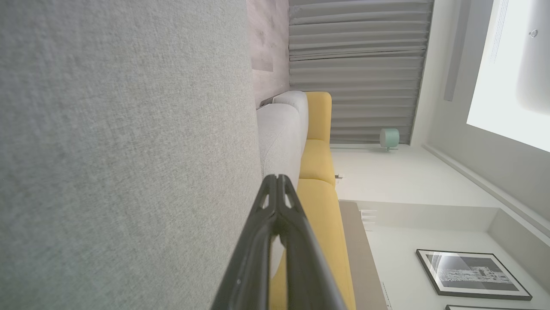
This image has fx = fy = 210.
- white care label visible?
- no
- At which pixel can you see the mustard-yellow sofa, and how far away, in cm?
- column 320, row 190, 161 centimetres
